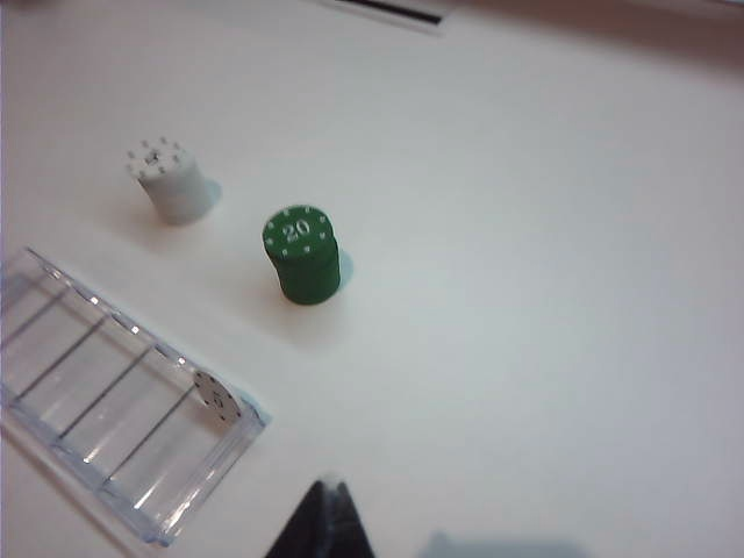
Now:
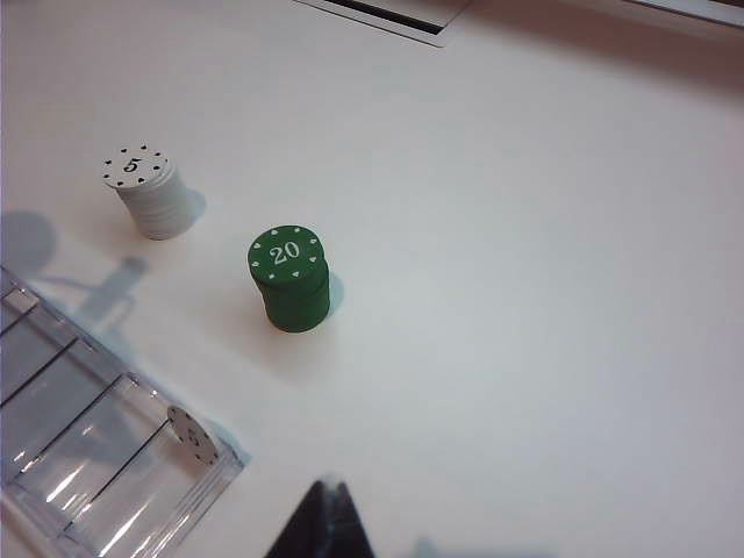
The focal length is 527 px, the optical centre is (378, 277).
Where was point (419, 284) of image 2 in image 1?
[422, 259]
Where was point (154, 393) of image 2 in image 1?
[180, 362]
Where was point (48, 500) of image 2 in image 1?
[86, 460]
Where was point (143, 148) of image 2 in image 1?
[162, 140]
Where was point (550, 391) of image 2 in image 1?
[546, 352]
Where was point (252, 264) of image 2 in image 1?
[267, 241]
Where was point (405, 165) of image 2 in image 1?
[407, 149]
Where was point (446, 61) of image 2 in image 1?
[446, 49]
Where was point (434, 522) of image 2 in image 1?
[439, 471]
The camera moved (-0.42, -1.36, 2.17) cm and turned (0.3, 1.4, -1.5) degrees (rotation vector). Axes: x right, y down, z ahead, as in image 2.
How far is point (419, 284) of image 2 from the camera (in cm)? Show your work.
In image 1: (422, 259)
Lens distortion: small
Without the rotation = (422, 259) rotated by (-0.3, -1.4, 1.5) degrees = (409, 263)
Disparity in y = 263 - 284 = -21 px
Pixels from centre = 263 - 277 = -14 px
Depth = (focal length * move down - pixels from centre * move ahead) / disparity = (527 * (-1.36) - (-14) * 2.17) / (-21) = (-716.72 - (-30.38)) / (-21) = -686.34 / (-21) = 32.7 cm
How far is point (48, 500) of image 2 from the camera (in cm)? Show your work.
In image 1: (86, 460)
Lens distortion: small
Without the rotation = (86, 460) rotated by (-0.3, -1.4, 1.5) degrees = (64, 458)
Disparity in y = 458 - 500 = -42 px
Pixels from centre = 458 - 277 = 181 px
Depth = (focal length * move down - pixels from centre * move ahead) / disparity = (527 * (-1.36) - 181 * 2.17) / (-42) = (-716.72 - 392.77) / (-42) = -1109.49 / (-42) = 26.4 cm
